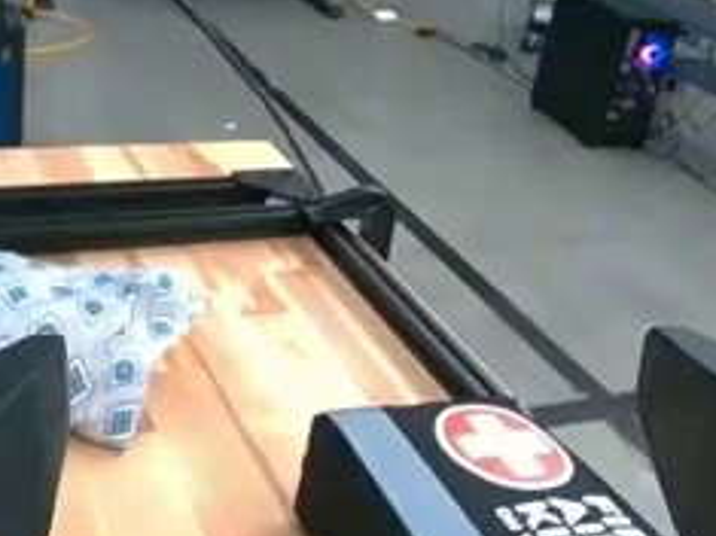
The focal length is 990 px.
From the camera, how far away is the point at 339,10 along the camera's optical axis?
4.88 meters

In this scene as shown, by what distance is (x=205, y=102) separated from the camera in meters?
3.45

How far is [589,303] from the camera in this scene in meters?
2.67

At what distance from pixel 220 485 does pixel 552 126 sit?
3.51 meters

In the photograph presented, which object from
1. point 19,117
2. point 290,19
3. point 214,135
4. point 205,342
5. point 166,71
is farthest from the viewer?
point 290,19

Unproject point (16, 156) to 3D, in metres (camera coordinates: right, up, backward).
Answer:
(-0.289, 0.094, -0.816)

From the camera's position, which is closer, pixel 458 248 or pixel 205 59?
pixel 458 248

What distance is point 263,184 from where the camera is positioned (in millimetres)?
807

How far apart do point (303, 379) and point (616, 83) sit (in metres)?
3.17

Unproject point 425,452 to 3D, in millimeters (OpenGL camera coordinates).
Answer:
(30, -84, -466)

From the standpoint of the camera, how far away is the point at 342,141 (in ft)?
11.15

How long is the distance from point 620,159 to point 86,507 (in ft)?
11.12

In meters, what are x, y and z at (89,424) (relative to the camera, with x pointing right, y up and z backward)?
(-0.141, -0.082, -0.514)

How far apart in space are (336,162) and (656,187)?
1122mm

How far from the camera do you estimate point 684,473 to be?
101 mm

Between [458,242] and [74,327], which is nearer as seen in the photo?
[74,327]

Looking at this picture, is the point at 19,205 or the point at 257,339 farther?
the point at 19,205

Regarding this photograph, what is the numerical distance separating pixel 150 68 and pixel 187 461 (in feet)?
10.90

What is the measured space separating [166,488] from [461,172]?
2.87 meters

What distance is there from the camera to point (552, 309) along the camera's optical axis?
260.4 cm

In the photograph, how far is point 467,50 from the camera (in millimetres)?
4626

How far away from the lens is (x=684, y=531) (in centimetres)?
10.2

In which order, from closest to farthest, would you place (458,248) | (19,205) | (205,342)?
1. (205,342)
2. (19,205)
3. (458,248)
